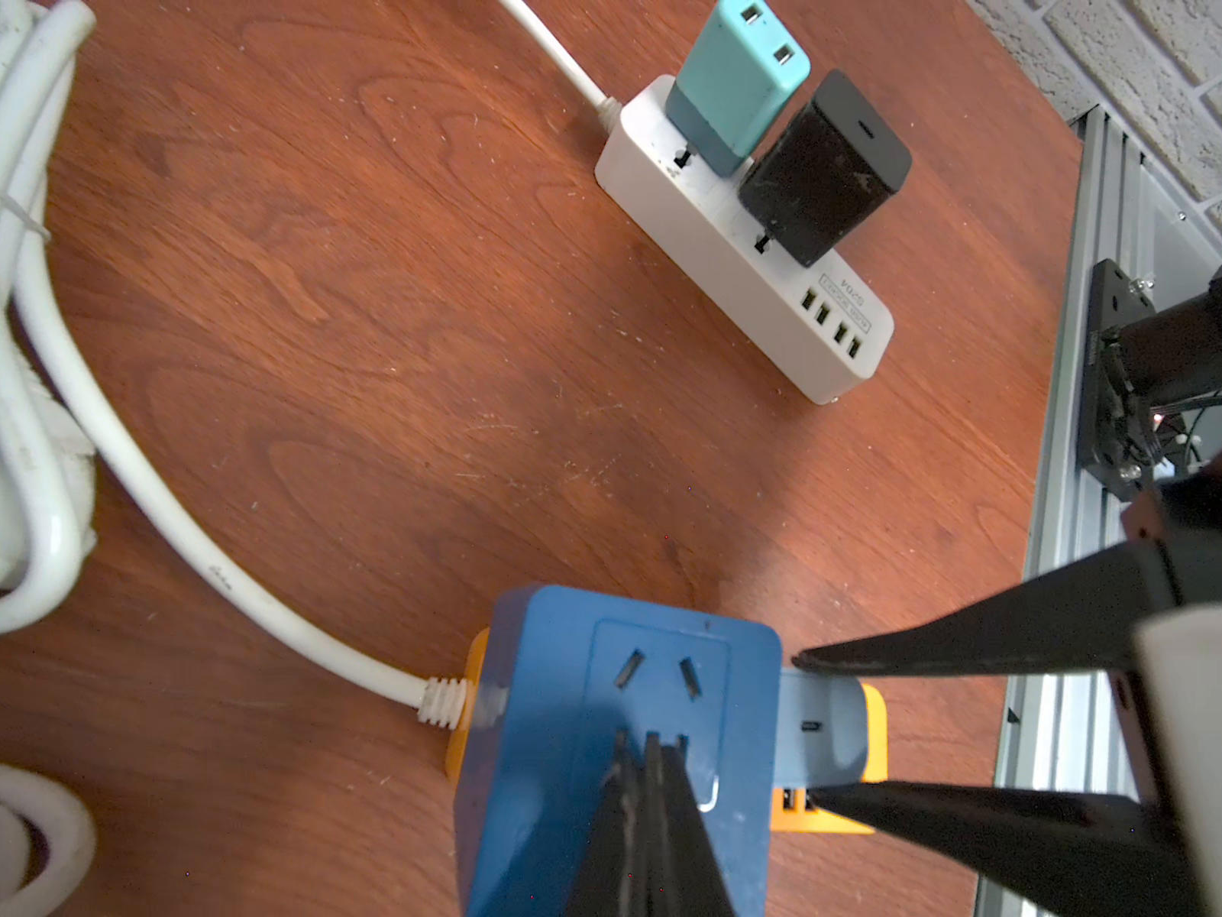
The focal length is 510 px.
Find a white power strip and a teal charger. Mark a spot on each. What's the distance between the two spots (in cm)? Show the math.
White power strip: at (809, 313), depth ≈ 22.9 cm
Teal charger: at (748, 65), depth ≈ 18.8 cm
Offset across the image ≈ 8.2 cm
Depth offset = 22.9 - 18.8 = 4.1 cm
Straight-line distance = √(offset across the image² + depth offset²) = √(8.2² + 4.1²) = 9.2 cm
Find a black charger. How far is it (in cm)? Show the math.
Pixel: (835, 166)
Opposite edges: (780, 136), (857, 225)
Apparent size = √((857 - 780)² + (225 - 136)²) = 118 px
Actual size ≈ 4.4 cm
Depth = focal length × actual size / apparent size = 510 × 4.4 / 118 = 19.0 cm
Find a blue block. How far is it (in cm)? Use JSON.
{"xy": [549, 717], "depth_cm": 9.2}
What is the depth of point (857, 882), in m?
0.213
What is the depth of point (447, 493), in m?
0.177
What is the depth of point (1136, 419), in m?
0.368
